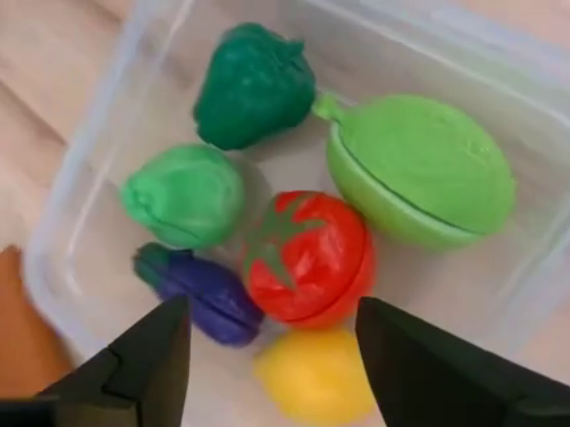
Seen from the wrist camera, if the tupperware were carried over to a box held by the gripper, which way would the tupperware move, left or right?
Left.

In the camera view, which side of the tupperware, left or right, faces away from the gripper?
Right.

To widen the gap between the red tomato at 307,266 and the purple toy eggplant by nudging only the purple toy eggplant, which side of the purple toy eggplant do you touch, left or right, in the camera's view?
Right.

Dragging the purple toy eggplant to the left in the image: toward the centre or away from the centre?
Away from the centre.

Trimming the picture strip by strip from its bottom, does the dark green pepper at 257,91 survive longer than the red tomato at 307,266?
Yes.

